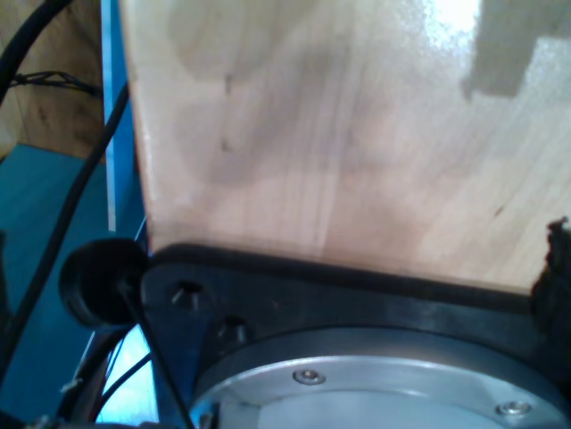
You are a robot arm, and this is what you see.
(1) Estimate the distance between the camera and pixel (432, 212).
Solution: 117 mm
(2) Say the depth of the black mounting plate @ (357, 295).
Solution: 132 mm
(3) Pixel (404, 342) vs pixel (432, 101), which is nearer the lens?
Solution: pixel (432, 101)
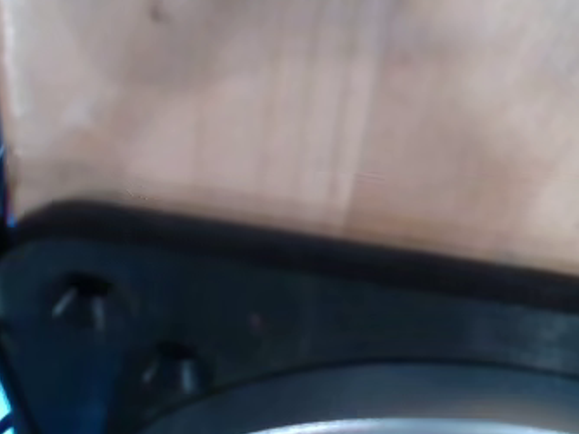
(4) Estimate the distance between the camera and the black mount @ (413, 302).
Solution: 133 mm
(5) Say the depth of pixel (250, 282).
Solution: 133 mm
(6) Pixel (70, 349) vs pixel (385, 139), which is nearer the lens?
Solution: pixel (385, 139)
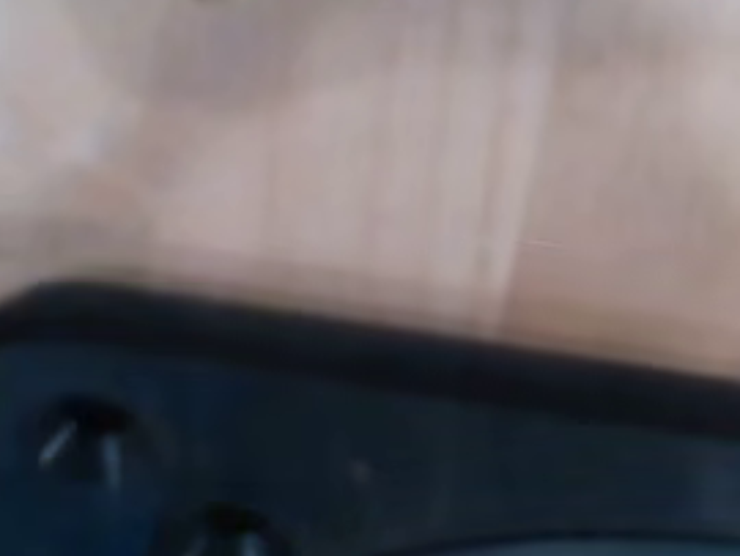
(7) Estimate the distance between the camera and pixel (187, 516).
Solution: 146 mm
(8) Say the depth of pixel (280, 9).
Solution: 110 mm
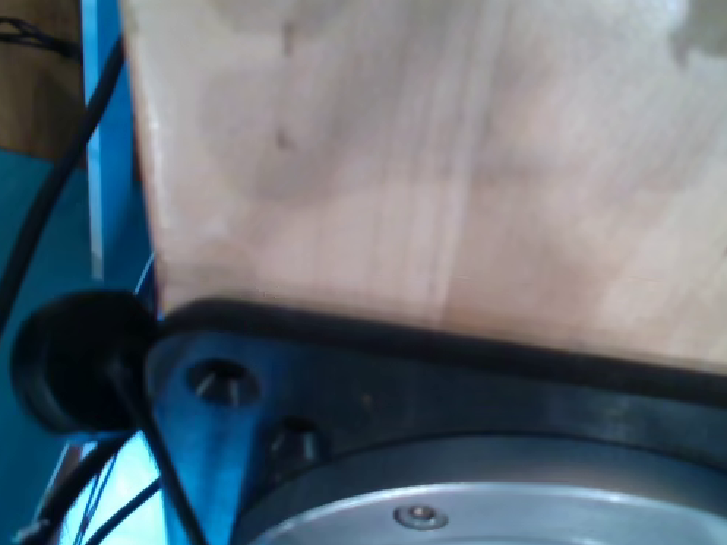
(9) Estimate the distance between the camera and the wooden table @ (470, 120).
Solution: 105 mm
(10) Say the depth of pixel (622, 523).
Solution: 137 mm
